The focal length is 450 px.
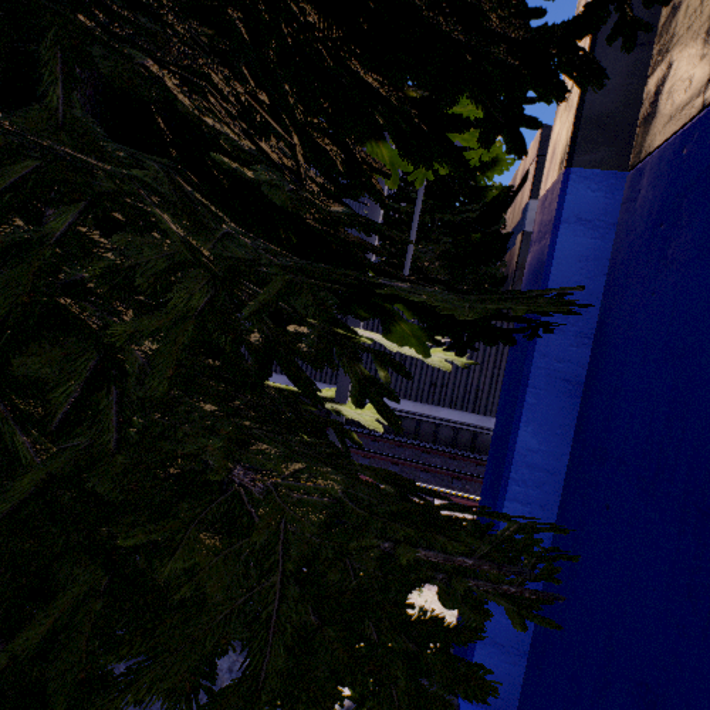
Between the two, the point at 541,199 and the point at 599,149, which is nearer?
the point at 599,149

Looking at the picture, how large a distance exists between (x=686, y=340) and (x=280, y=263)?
2.40 meters

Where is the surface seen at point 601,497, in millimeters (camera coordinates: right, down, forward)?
(1761, 1033, 3462)

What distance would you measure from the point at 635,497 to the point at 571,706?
1601mm

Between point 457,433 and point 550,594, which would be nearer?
point 550,594

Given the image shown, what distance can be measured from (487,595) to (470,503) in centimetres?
708

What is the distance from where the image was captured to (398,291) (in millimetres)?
2531

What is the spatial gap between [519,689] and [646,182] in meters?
4.52

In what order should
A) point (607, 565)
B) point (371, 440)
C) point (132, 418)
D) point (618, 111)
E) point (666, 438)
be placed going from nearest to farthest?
point (132, 418)
point (666, 438)
point (607, 565)
point (618, 111)
point (371, 440)

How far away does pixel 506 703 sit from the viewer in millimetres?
4365

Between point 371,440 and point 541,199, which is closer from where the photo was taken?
point 541,199

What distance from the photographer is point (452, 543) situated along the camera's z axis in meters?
1.41

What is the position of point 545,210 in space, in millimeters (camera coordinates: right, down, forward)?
(1859, -1425, 4661)

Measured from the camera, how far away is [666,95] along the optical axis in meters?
3.65

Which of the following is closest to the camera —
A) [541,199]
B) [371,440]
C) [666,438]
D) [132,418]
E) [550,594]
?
[550,594]

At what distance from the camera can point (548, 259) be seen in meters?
4.26

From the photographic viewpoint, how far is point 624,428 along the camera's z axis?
3.32 m

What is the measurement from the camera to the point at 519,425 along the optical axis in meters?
4.31

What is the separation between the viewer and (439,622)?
5.24 ft

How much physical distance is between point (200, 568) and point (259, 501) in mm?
385

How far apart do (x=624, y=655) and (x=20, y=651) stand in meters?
3.08

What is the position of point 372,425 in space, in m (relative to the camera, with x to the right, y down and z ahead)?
(0.19, 0.88, 5.70)

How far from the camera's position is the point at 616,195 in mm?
4156
